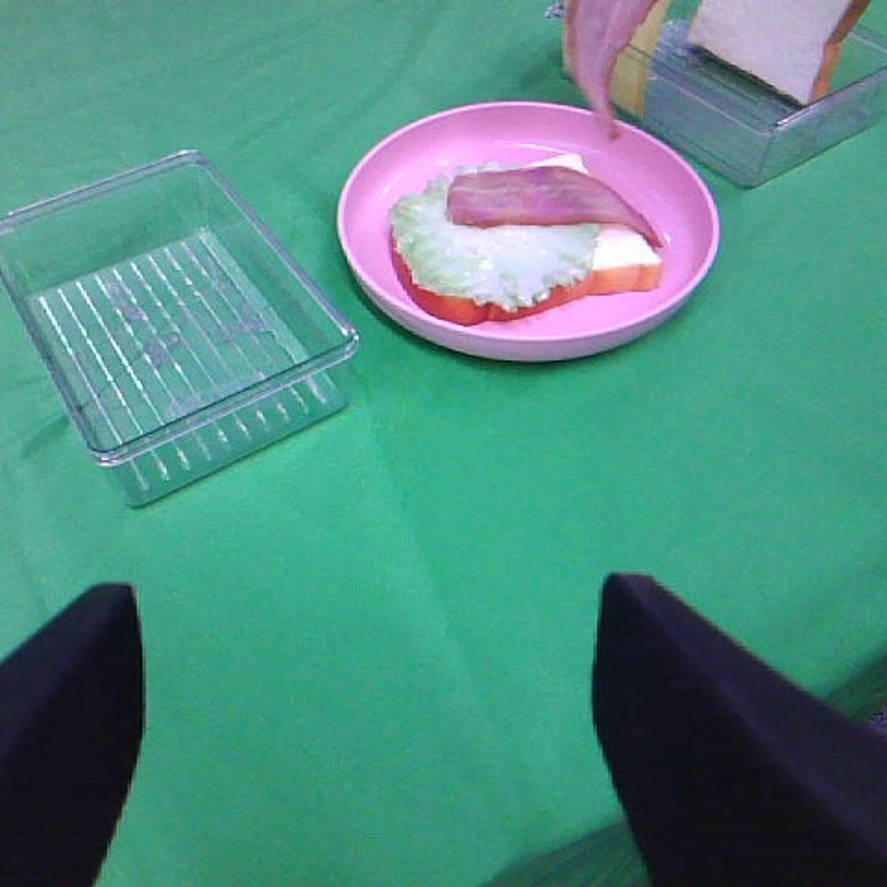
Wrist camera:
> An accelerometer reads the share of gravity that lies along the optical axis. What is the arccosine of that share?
38 degrees
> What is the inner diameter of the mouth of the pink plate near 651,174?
201 millimetres
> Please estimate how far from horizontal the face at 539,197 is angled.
9 degrees
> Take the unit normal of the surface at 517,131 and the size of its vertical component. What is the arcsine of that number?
36 degrees
